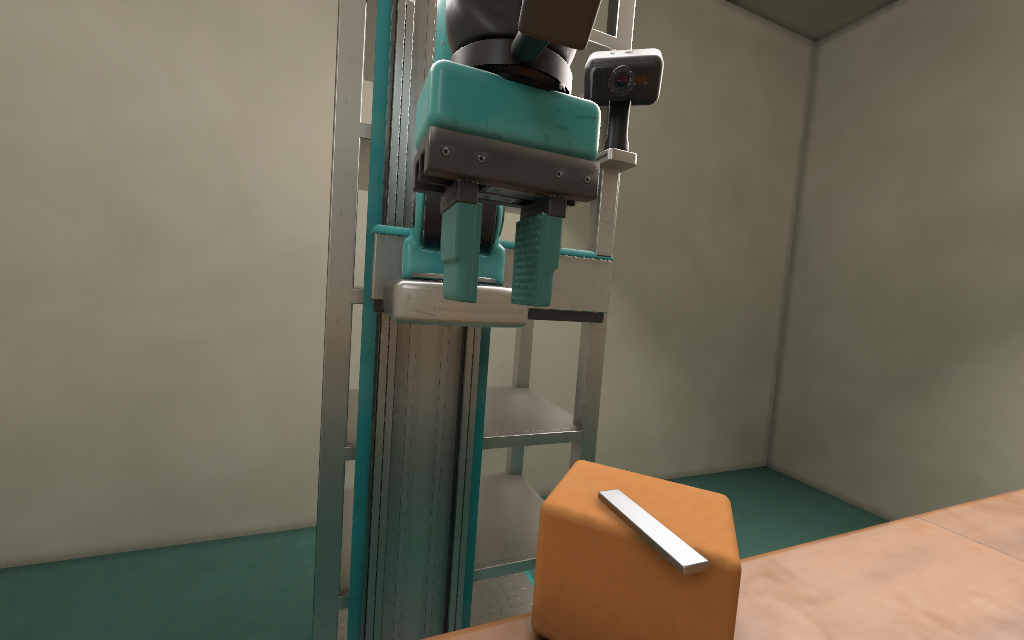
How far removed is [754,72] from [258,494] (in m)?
2.98

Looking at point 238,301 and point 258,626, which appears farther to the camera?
point 238,301

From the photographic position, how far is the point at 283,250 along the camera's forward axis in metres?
1.39

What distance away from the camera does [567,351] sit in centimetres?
184.3

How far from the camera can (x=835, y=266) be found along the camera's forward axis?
2119 millimetres

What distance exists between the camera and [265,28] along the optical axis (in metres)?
1.32

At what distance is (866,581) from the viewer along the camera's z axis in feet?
0.88

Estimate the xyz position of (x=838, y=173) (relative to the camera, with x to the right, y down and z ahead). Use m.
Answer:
(1.725, -0.774, 2.125)

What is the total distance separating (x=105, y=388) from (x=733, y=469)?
283.1cm

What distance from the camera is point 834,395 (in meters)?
2.10

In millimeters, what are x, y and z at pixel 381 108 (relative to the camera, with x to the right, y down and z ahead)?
(-205, -332, 631)

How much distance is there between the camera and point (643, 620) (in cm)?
18.1

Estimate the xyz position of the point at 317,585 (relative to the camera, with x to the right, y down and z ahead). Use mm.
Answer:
(-321, 438, 664)

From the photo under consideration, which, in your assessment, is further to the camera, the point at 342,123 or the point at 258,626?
the point at 258,626

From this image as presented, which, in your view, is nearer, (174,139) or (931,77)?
(174,139)

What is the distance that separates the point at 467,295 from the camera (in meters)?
0.21

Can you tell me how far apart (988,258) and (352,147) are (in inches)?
93.31

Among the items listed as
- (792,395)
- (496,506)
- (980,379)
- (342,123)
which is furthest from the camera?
(792,395)

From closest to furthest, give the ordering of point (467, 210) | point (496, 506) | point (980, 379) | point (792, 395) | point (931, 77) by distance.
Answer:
point (467, 210), point (496, 506), point (980, 379), point (931, 77), point (792, 395)

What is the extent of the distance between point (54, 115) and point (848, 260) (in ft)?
10.44

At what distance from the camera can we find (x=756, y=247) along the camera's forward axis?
7.318 feet

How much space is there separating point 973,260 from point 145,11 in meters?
3.10

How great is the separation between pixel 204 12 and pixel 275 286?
86.6cm
